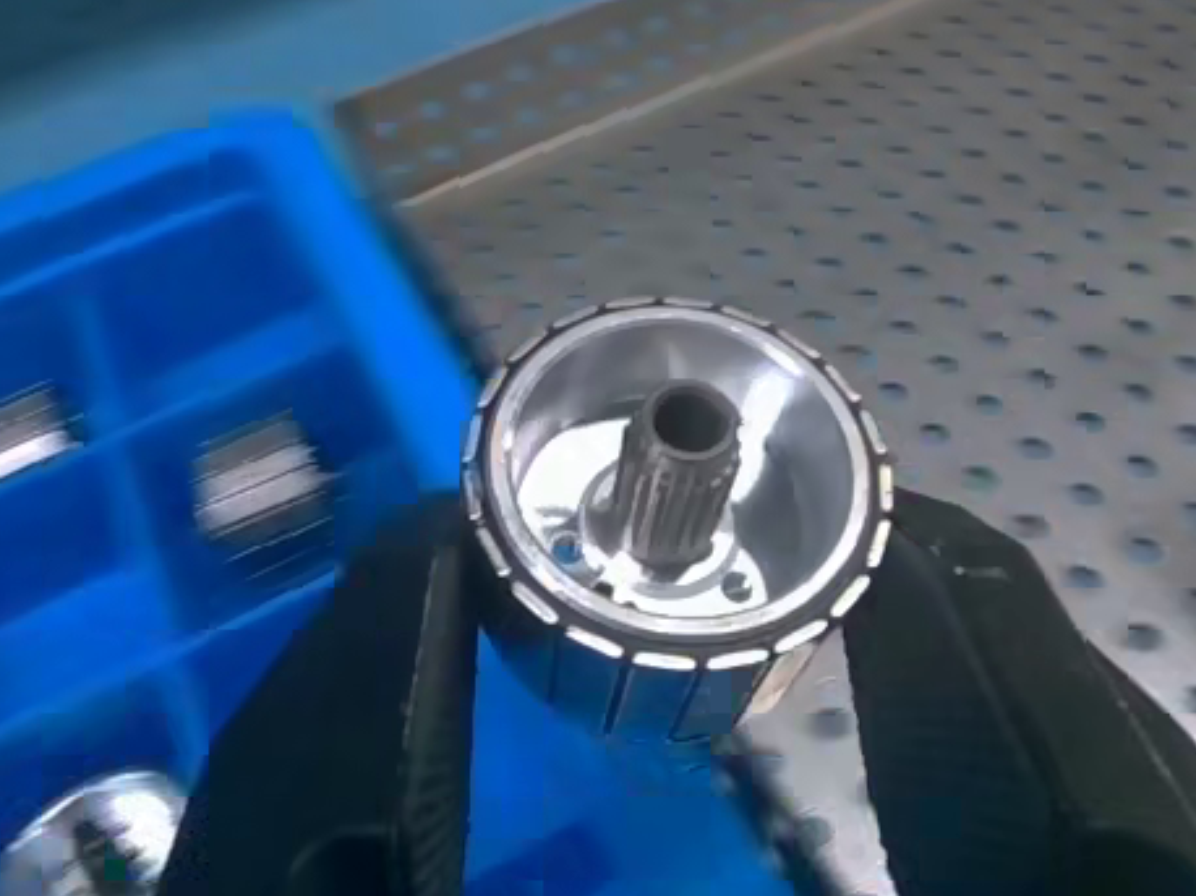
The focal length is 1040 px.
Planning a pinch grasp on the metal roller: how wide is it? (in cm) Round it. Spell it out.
four centimetres

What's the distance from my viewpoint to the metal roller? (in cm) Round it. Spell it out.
nine centimetres

